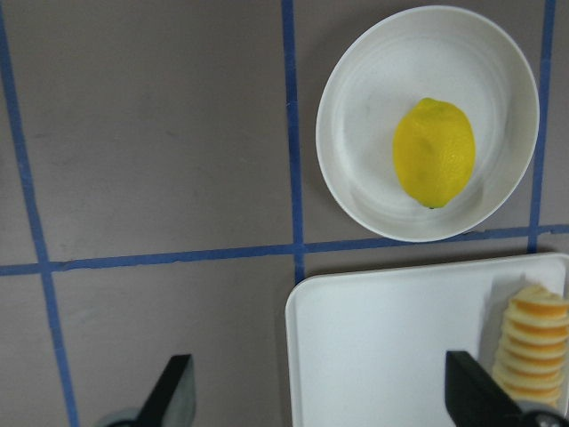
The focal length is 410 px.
Along where the gripper points, the separation between its tips and the bowl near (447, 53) is 22 cm.
Along where the gripper points, the separation between its tips and the lemon is 17 cm.
The left/right displacement of the lemon relative to the tool tip is 10 cm to the right.
To center the bowl on the tool axis, the gripper moves 13 cm to the right and 17 cm up.
